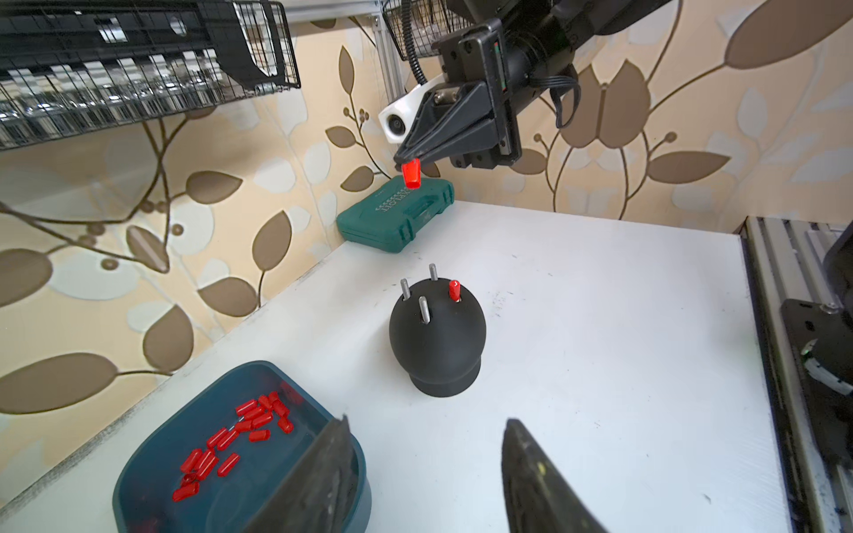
[request] pointing line of jaws within 40 millimetres of the red sleeve
Format: JSON
[reply] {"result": false}
[request] Is the blue tray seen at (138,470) positioned less than 500 millimetres from the arm's fingertips? Format: JSON
[reply] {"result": true}
[request] Report the distance the red sleeve lies ahead of the fingertips along the gripper's heading. Measure in mm. Format: JSON
[reply] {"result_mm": 213}
